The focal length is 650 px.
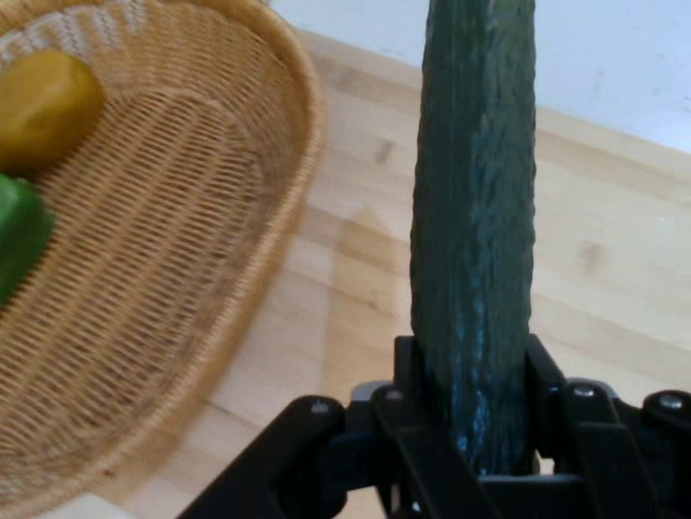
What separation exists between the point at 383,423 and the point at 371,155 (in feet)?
1.081

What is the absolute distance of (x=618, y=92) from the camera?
0.452 m

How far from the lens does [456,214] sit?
15.7 centimetres

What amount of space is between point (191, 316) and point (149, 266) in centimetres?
4.5

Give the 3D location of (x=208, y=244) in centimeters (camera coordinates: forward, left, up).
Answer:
(41.0, 8.6, 0.9)

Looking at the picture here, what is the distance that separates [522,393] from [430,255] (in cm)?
3.9

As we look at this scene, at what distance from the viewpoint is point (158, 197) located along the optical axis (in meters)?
0.428

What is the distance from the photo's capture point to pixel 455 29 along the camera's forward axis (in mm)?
164

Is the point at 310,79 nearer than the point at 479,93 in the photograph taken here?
No

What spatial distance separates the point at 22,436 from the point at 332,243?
0.205 meters

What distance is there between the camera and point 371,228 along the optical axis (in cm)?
41.2

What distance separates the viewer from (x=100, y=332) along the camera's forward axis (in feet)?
1.268

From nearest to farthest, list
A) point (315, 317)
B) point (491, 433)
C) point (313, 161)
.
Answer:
point (491, 433) → point (313, 161) → point (315, 317)

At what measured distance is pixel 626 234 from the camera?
40.4 centimetres

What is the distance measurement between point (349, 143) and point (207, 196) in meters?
0.101

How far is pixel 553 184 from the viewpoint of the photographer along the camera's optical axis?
1.383 ft

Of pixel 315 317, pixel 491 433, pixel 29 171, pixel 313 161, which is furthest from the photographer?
pixel 29 171

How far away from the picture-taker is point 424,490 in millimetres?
98

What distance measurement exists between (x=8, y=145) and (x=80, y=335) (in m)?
0.123

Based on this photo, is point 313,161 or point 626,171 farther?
point 626,171

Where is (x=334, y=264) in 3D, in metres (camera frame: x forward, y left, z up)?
(0.402, 0.007, -0.003)

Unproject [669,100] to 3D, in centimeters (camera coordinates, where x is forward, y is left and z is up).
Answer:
(44.7, -22.0, 10.8)
